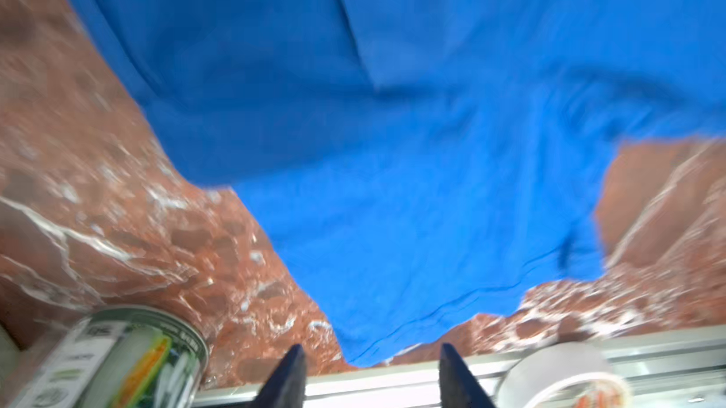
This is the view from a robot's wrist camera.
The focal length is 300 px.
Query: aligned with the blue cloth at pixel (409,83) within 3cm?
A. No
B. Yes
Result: A
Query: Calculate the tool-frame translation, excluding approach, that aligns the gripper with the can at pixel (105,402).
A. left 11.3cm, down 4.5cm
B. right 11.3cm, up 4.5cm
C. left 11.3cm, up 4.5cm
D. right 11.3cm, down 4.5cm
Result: A
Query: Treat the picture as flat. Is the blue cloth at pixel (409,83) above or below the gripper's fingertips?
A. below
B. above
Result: B
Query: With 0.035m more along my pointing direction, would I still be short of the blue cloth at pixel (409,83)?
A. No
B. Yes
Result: B
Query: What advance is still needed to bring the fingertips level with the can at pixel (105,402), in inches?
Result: 0.6in
